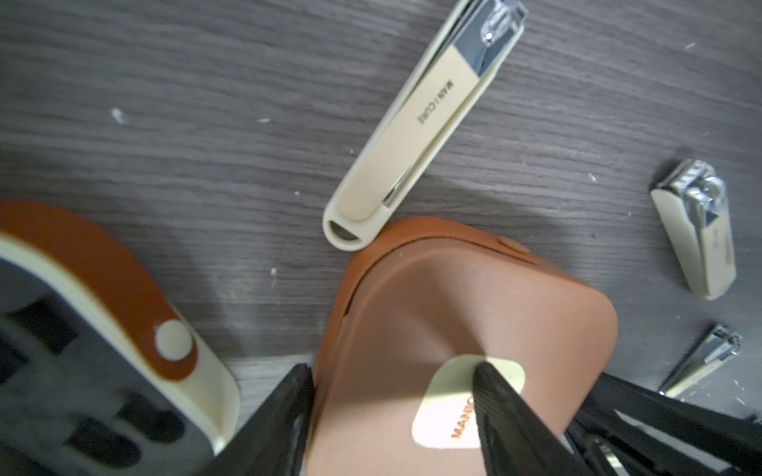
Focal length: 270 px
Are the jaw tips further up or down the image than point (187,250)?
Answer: down
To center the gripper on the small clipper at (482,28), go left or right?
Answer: right
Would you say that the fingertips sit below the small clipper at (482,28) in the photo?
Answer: yes
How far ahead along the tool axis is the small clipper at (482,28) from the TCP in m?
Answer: ~0.025 metres
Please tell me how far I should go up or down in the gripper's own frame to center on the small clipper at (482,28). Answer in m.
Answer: up 0.101 metres
